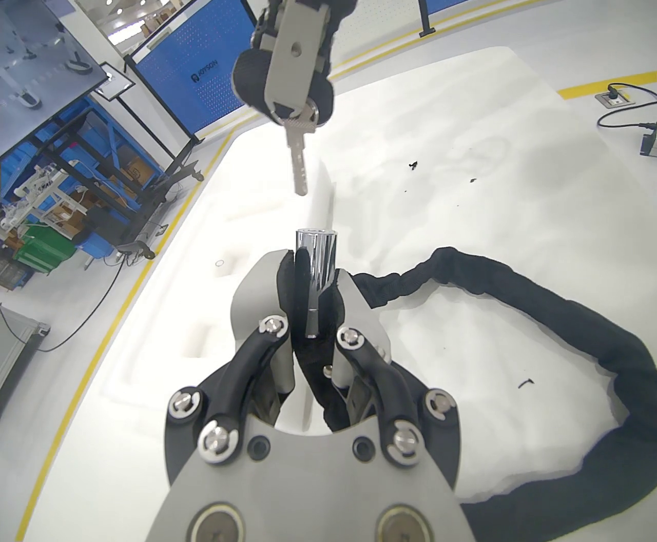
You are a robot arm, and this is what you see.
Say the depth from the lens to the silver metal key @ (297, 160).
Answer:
That's 135 mm.
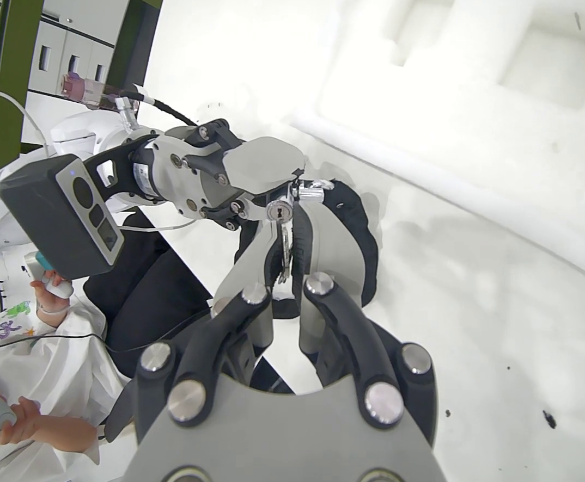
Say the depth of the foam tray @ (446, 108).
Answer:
That's 162 mm.
